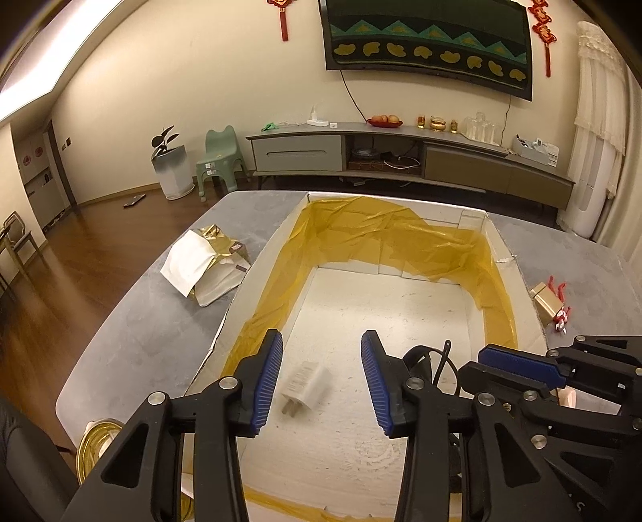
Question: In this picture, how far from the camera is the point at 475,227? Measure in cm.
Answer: 25.0cm

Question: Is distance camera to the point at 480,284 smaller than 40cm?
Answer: yep

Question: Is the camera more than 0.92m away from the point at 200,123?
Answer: yep

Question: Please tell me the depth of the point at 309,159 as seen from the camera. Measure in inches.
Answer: 56.7in

